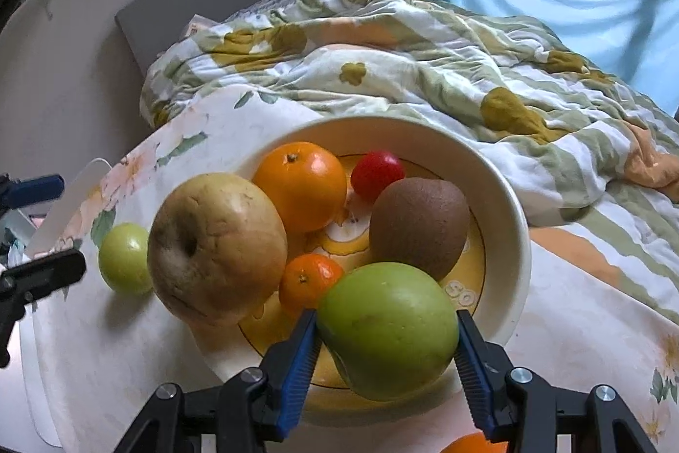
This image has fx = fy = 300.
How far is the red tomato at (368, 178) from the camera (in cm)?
19.4
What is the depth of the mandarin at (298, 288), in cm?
15.0
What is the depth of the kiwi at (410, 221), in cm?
15.8
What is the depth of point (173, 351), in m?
0.16
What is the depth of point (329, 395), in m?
0.13
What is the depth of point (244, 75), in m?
0.72
